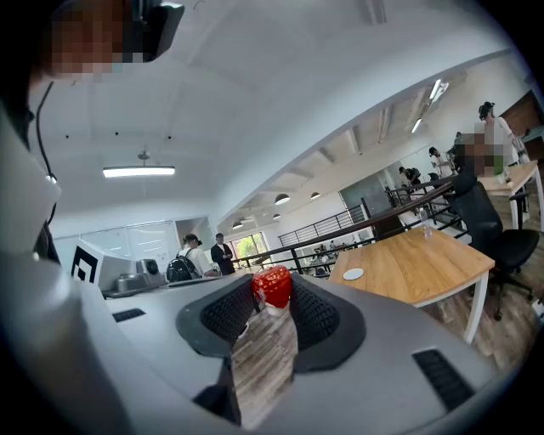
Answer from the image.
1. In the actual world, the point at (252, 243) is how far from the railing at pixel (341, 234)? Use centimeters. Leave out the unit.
641.8
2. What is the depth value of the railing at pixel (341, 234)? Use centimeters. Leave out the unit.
142.4
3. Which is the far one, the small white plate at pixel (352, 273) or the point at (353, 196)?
point at (353, 196)
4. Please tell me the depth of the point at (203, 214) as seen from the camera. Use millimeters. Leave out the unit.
2950
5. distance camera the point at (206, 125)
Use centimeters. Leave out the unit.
200.3
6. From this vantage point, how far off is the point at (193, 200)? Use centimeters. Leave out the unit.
287.8
